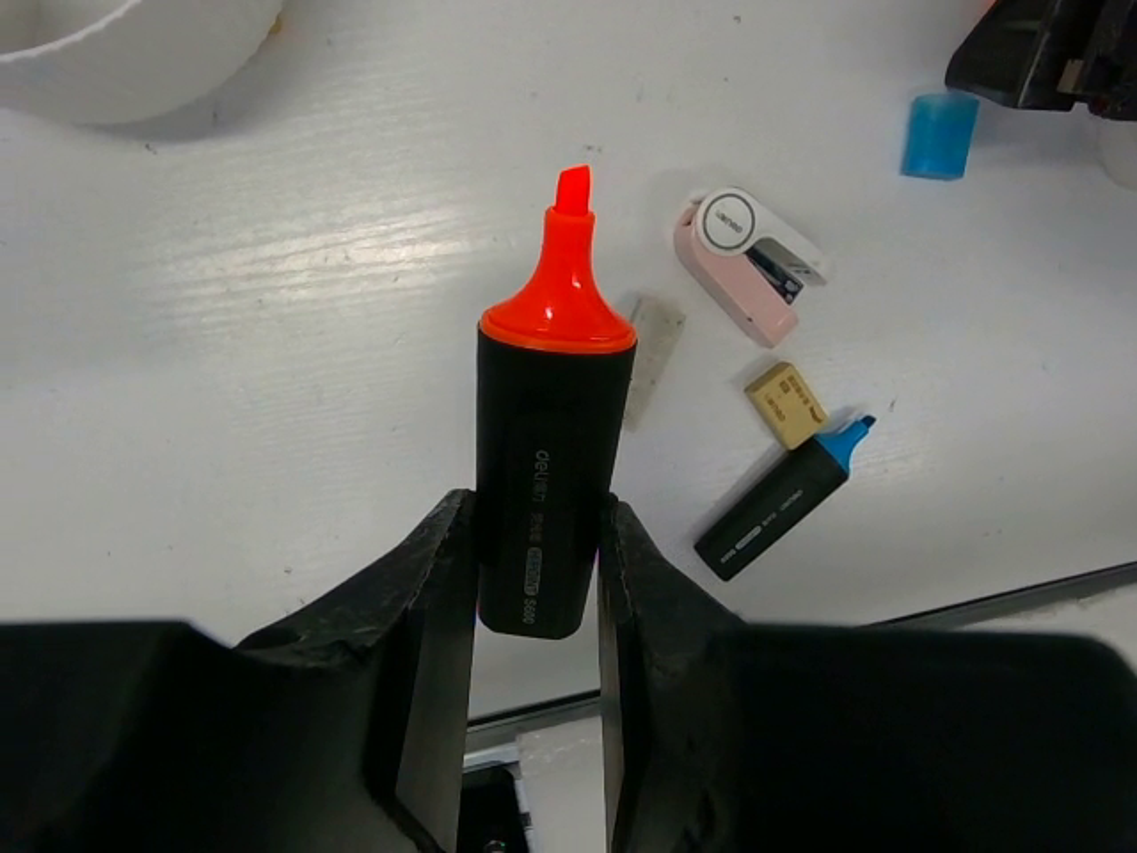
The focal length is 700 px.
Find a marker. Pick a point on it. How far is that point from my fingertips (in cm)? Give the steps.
Where the fingertips would meet: pixel (540, 511), depth ≈ 14.9 cm
Marker: pixel (800, 484), depth ≈ 30.8 cm
Forward = object depth - fingertip depth = 30.8 - 14.9 = 15.9 cm
Right of the fingertips ≈ 10.8 cm
Down from the fingertips ≈ 0.6 cm
Straight-line distance = √(forward² + right² + down²) = √(15.9² + 10.8² + 0.6²) = 19.2 cm
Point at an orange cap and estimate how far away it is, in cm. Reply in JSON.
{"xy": [558, 315], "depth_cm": 11.7}
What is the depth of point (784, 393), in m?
0.30
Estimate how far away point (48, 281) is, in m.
0.26
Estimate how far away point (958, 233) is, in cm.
30.9
